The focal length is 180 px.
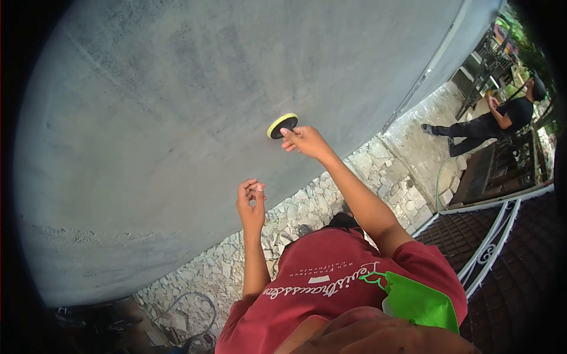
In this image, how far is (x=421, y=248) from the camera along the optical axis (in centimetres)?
26.7

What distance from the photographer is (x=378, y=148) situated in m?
1.63

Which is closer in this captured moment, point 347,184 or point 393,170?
point 347,184

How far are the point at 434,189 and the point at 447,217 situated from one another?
37.7cm

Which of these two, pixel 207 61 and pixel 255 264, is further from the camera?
pixel 255 264

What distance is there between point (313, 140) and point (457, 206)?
1.84 m

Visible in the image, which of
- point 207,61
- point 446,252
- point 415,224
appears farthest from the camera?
point 415,224

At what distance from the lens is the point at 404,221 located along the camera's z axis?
4.916 feet

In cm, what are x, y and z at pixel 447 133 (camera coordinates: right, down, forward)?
(182.2, -49.5, 149.3)

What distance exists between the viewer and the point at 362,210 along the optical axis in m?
0.41

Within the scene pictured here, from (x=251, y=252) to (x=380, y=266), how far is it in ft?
1.04

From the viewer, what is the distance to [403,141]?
5.191ft

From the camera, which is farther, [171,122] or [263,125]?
[263,125]

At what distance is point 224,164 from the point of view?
1.504 ft

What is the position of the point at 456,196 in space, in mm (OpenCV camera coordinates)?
(1777, 228, 1336)

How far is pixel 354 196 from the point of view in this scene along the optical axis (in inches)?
16.54

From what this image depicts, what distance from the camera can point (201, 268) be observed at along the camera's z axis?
4.521 feet

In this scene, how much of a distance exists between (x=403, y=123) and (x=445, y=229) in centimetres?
117.3

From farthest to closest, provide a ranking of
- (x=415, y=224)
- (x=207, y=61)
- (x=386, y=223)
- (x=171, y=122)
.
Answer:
(x=415, y=224)
(x=386, y=223)
(x=171, y=122)
(x=207, y=61)

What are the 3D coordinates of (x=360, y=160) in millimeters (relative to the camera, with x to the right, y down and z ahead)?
(650, -137, 1629)

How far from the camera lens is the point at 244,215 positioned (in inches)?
16.86

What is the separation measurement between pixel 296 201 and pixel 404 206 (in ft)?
3.51

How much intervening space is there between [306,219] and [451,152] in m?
1.90
